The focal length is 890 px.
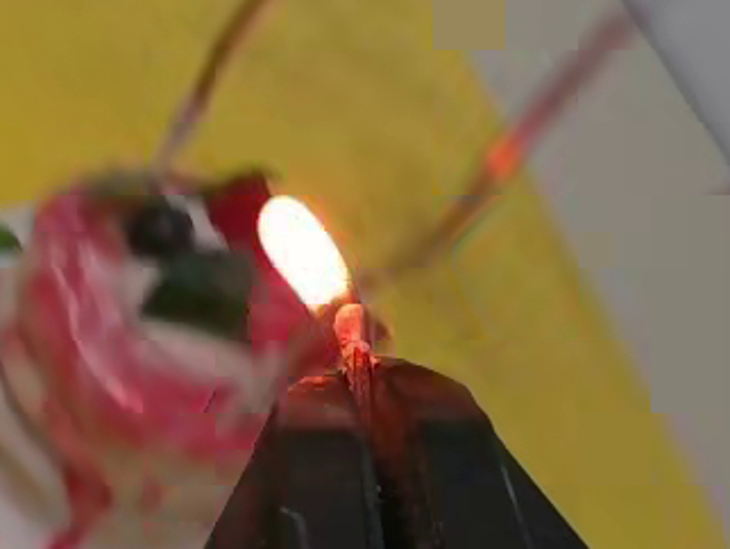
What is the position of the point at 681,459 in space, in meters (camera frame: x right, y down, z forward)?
(0.139, 0.082, 0.400)

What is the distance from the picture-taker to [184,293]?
18.5 centimetres

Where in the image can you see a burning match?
[345,327]

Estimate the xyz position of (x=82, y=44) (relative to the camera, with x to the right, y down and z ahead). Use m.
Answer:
(-0.109, -0.089, 0.331)

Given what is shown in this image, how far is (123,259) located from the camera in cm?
18.9

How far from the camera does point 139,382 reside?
0.18 m

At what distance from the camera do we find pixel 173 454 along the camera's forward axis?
189 mm

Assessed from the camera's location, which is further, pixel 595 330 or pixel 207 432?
pixel 595 330

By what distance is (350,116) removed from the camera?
40.3cm

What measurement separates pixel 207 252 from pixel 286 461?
0.399 ft

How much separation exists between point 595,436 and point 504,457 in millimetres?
313

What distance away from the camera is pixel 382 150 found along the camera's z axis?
0.40 m

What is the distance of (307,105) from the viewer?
38.9cm

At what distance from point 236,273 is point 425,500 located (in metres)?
0.12

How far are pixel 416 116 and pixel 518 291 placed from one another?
0.10m

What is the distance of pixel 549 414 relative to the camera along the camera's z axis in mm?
366
